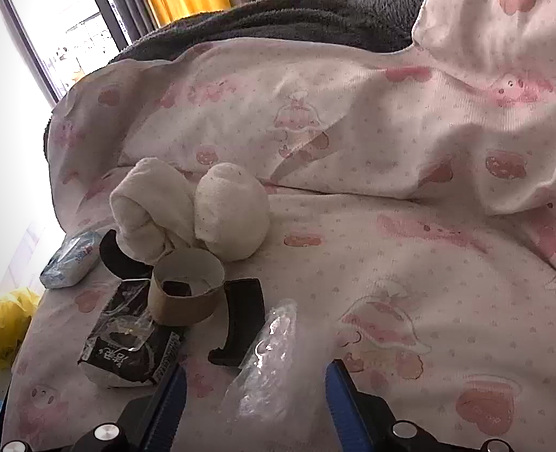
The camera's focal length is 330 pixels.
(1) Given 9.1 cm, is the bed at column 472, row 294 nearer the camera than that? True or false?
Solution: false
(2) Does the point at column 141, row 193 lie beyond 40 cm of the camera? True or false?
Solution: false
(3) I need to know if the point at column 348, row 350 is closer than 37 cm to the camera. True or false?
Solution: true
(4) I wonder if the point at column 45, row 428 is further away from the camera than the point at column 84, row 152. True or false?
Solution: false
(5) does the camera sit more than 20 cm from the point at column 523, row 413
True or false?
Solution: false
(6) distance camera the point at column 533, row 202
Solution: 16.1 cm
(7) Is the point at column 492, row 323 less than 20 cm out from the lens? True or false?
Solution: true
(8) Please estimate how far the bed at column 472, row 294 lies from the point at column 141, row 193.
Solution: 20.7 cm
